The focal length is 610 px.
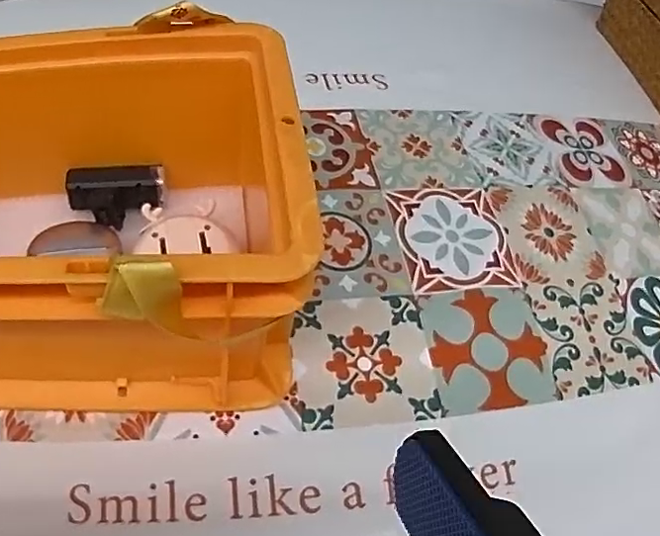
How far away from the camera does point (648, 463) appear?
15.09 inches

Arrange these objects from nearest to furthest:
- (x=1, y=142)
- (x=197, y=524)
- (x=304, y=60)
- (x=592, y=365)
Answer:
(x=197, y=524), (x=1, y=142), (x=592, y=365), (x=304, y=60)

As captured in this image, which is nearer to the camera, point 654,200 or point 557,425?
point 557,425

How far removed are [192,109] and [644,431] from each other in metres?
0.39

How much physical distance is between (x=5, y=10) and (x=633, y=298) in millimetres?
723

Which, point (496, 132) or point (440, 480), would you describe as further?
point (496, 132)

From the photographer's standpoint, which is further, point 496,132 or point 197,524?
point 496,132

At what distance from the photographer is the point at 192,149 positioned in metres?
0.41

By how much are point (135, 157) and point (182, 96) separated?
0.06 m

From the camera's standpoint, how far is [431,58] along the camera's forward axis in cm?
62.4

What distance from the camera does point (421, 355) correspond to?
0.41 metres

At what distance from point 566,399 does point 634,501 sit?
3.58 inches

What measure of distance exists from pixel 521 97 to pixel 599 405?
33.8 centimetres

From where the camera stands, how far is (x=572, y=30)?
73.3cm

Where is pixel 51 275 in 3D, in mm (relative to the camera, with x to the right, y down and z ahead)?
(-112, 3, 230)

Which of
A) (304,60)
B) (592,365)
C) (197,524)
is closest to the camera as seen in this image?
(197,524)

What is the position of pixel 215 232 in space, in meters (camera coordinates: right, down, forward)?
(-0.071, -0.022, 0.377)

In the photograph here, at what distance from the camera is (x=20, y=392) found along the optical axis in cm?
32.5

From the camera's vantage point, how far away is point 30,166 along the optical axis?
39.5 centimetres

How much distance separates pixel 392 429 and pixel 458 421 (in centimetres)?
4.6

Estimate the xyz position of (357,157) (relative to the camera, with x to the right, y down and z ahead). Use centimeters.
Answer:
(2.5, -9.2, 51.1)

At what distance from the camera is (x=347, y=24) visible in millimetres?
643

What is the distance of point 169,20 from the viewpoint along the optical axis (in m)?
0.33
